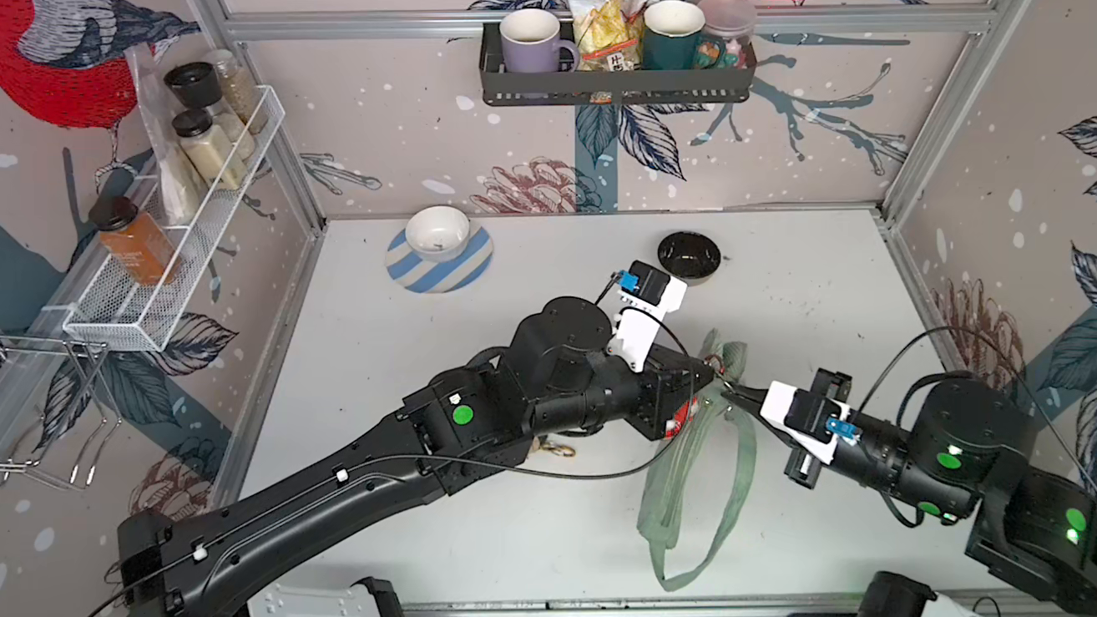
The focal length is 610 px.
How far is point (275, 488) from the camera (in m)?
0.427
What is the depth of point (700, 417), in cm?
63.4
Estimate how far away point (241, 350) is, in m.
1.021
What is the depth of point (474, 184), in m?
1.227
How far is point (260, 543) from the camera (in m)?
0.407
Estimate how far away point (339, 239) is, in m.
1.211
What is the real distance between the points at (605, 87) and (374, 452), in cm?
62.4
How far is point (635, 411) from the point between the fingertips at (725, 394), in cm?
9.9
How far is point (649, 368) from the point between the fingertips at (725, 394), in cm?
10.5
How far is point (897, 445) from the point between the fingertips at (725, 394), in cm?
14.9
